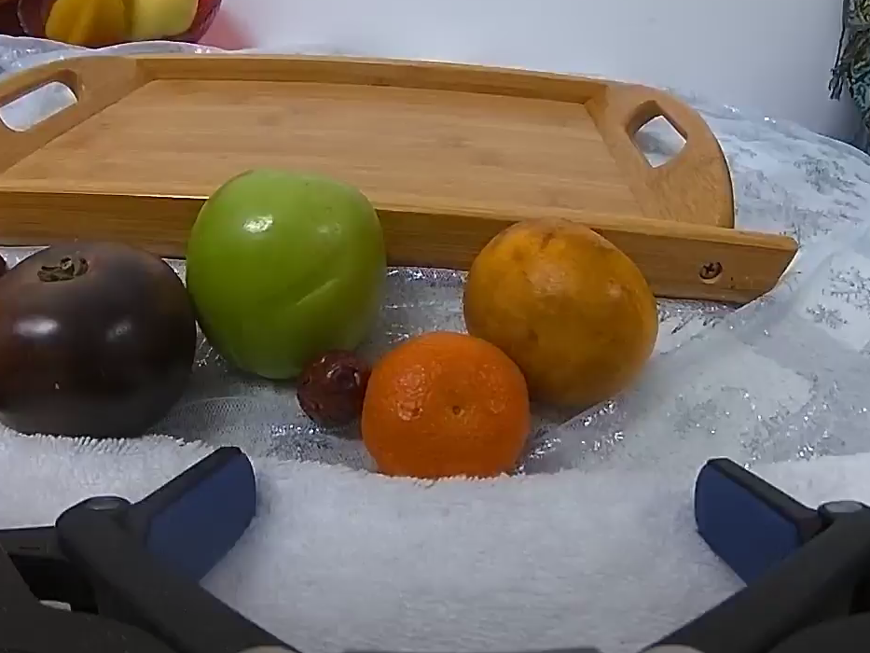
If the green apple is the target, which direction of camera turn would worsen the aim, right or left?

Right

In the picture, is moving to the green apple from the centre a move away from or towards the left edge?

Towards

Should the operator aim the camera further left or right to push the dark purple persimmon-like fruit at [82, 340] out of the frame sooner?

Right

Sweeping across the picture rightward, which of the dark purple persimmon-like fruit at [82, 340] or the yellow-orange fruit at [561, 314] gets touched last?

The yellow-orange fruit

